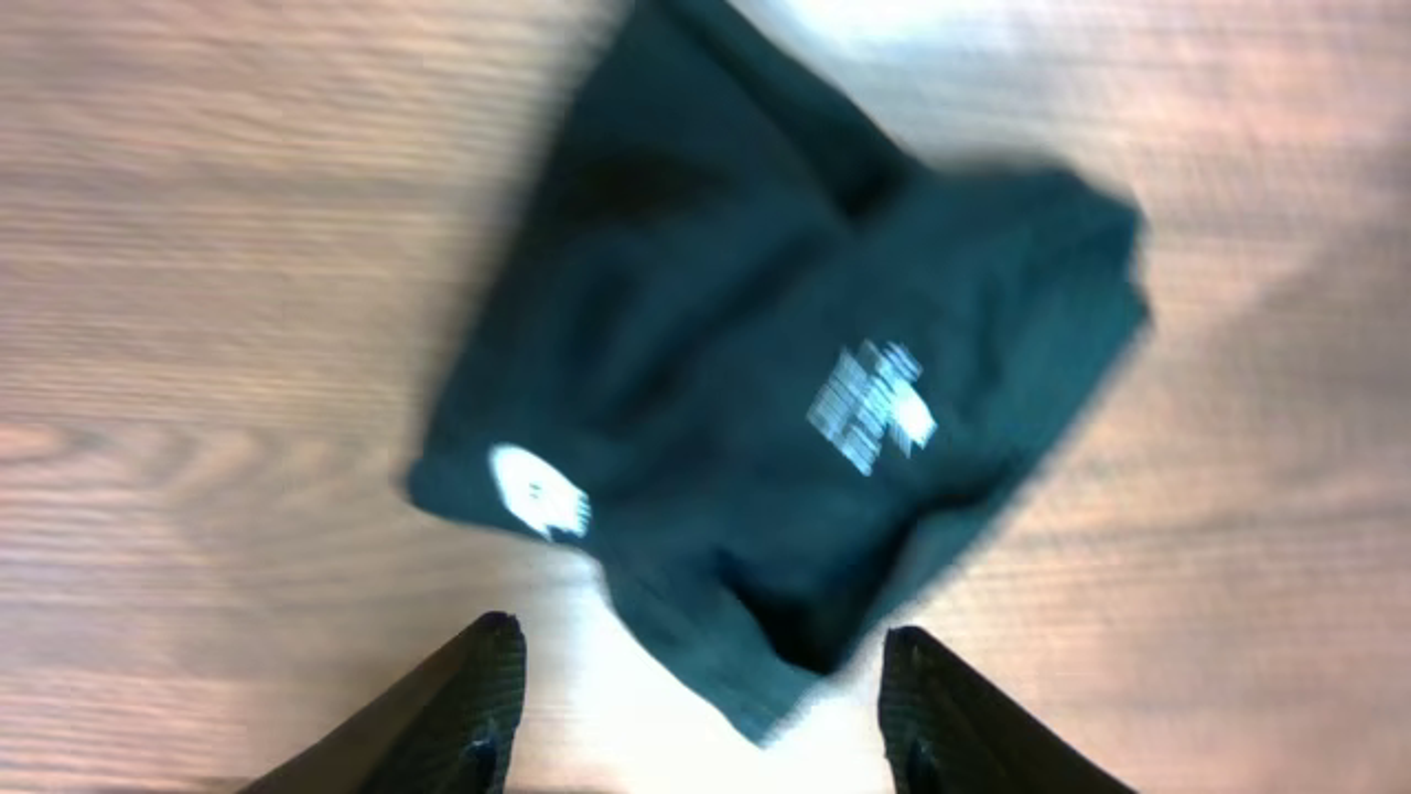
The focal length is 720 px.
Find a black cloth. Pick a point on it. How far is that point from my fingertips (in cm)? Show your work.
Where the fingertips would meet: at (701, 652), depth ≈ 9.5 cm
Black cloth: at (752, 261), depth ≈ 16.7 cm
Ahead = object depth − fingertip depth = 16.7 − 9.5 = 7.2 cm
Right of the fingertips ≈ 1.1 cm
Down from the fingertips ≈ -6.6 cm
Distance = √(ahead² + right² + down²) = √(7.2² + 1.1² + (-6.6)²) = 9.8 cm
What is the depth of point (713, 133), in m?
0.17
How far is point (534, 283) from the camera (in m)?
0.18
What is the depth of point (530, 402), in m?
0.18
